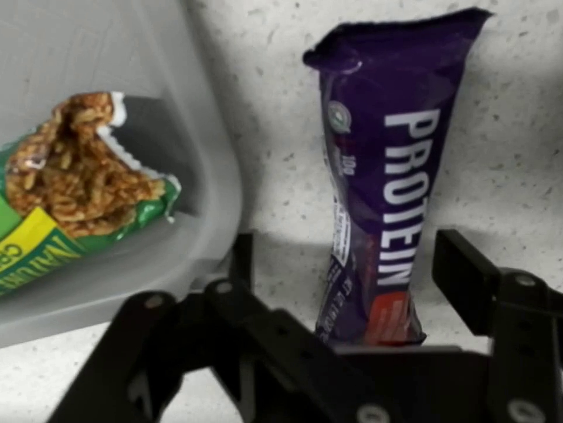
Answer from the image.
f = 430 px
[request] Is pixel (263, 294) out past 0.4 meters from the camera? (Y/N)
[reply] N
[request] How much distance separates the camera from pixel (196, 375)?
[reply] 0.211 meters
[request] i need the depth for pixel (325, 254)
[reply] 0.175 meters
